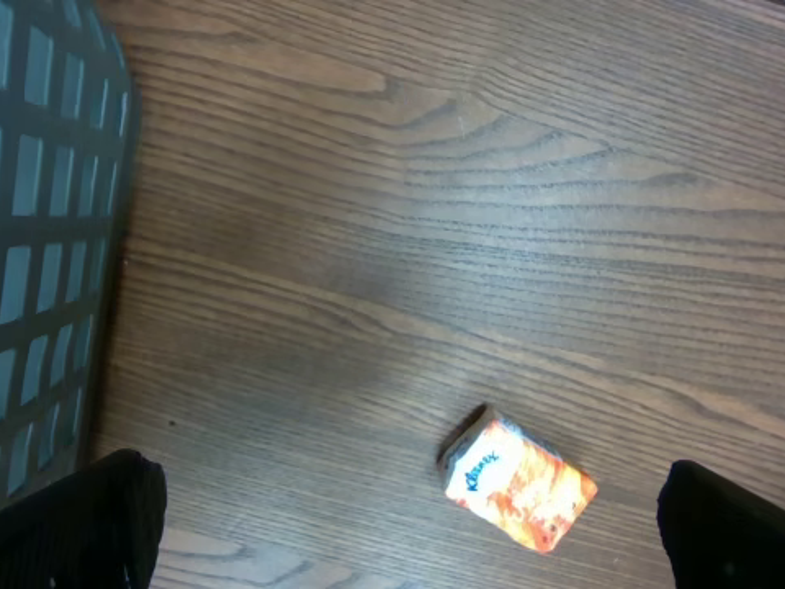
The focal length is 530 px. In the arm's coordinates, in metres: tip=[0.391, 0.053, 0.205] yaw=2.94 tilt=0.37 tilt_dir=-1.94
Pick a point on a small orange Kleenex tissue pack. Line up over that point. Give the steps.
Small orange Kleenex tissue pack: at (511, 481)
Going straight down, the gripper lands at: (381, 322)
Offset right in the picture ~ 0.073 m
Offset up in the picture ~ -0.086 m
Picture right, in the arm's axes = (cos(yaw), sin(yaw)) = (cos(2.94), sin(2.94)) = (-0.980, 0.200)
Picture up, in the arm's axes = (-sin(yaw), cos(yaw)) = (-0.200, -0.980)
Move = offset right * picture right + offset up * picture up = 0.073 * (-0.980, 0.200) + (-0.086) * (-0.200, -0.980) = (-0.054, 0.099) m
New position = tip + move = (0.391, 0.053) + (-0.054, 0.099) = (0.337, 0.152) m
Length of the move = sqrt((-0.054)**2 + 0.099**2) = 0.113 m
Lined up before the move (within 0.02 m)? 0.113 >= 0.02, so no
